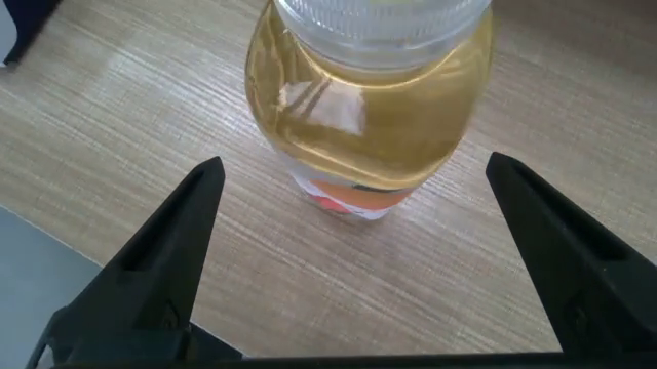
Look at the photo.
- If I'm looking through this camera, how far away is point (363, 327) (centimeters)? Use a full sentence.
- The distance between the lens and point (363, 327) is 19.7 centimeters.
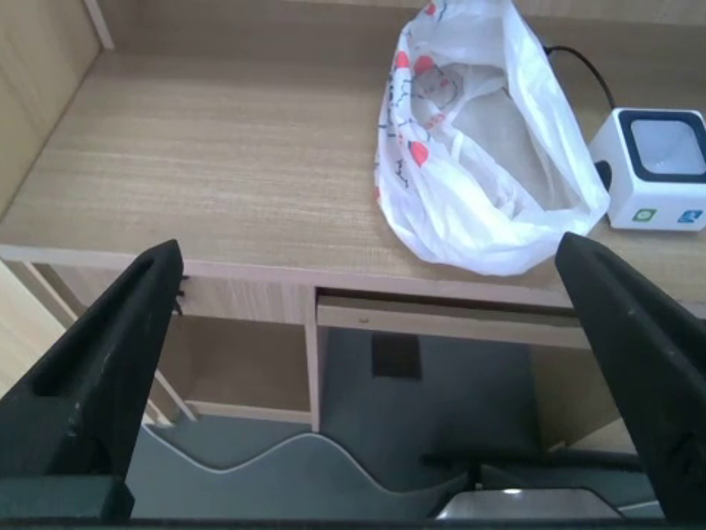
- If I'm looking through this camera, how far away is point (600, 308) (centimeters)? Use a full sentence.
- The distance between the lens and point (600, 308) is 11.8 centimeters.
